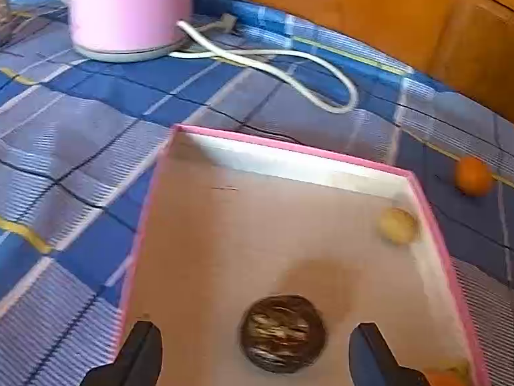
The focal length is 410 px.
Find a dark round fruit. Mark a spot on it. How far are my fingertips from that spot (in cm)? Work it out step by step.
Where the fingertips would meet: at (252, 327), depth ≈ 13.1 cm
Dark round fruit: at (282, 332), depth ≈ 19.0 cm
Forward = object depth - fingertip depth = 19.0 - 13.1 = 5.9 cm
Right of the fingertips ≈ 1.4 cm
Down from the fingertips ≈ 1.8 cm
Total distance = sqrt(forward^2 + right^2 + down^2) = sqrt(5.9^2 + 1.4^2 + 1.8^2) = 6.3 cm
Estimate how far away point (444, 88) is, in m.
0.496
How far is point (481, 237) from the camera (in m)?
0.321
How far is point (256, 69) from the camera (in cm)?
43.7
